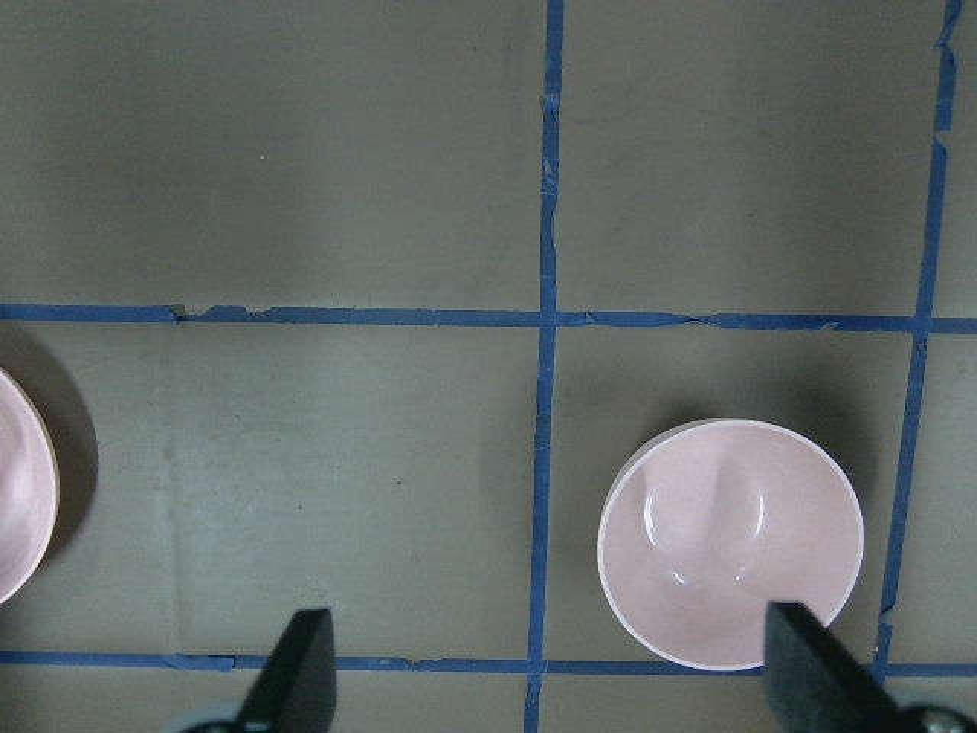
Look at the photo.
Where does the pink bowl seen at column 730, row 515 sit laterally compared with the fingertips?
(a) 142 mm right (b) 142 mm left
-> a
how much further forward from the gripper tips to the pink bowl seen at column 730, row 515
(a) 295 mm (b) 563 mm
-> a
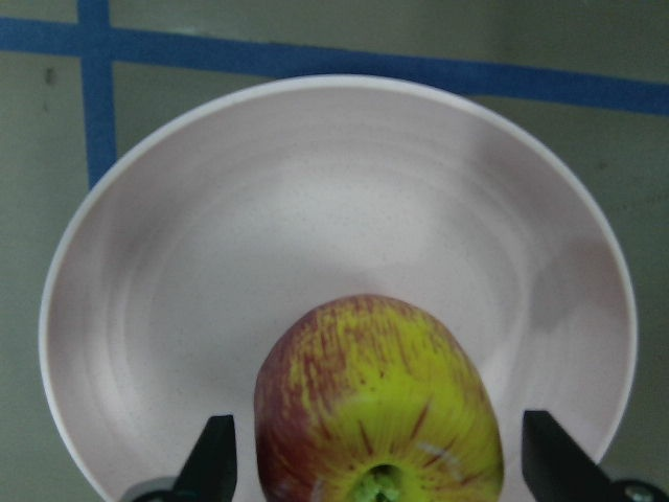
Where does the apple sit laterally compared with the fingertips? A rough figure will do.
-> 4 mm left
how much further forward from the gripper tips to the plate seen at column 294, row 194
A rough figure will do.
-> 12 mm
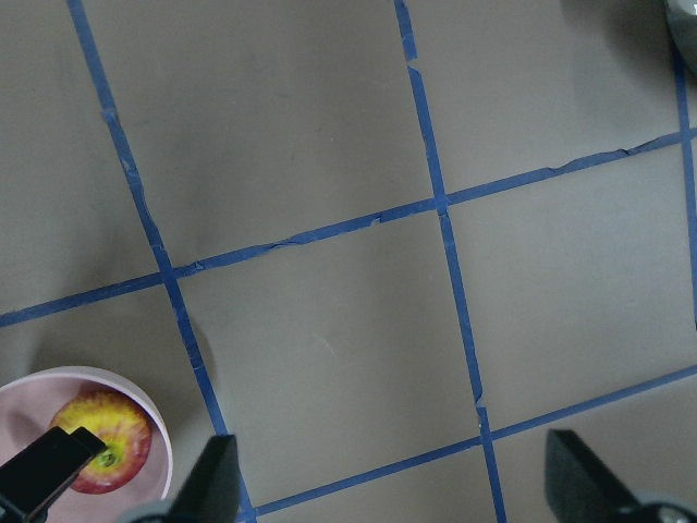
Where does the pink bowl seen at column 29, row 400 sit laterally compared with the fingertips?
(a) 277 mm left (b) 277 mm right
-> a
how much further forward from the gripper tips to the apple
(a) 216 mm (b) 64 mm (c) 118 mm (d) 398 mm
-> a
